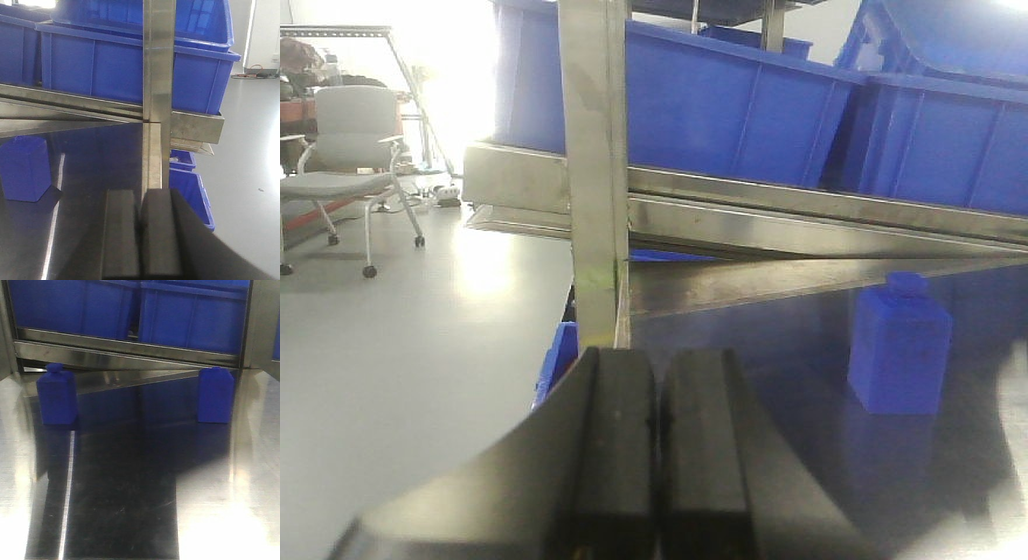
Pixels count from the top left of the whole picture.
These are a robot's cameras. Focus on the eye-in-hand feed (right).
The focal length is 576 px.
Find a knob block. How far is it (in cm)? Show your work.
Position in the image: (899, 343)
Edge pixels: (894, 414), (907, 272)
Size in pixels = √((907 - 894)² + (414 - 272)²) = 143 px
True size ≈ 9.1 cm
Distance from the camera = focal length × true size / size in pixels = 576 × 9.1 / 143 = 36.7 cm
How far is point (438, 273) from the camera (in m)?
2.724
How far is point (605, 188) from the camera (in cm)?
62.6
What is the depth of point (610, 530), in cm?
7.0
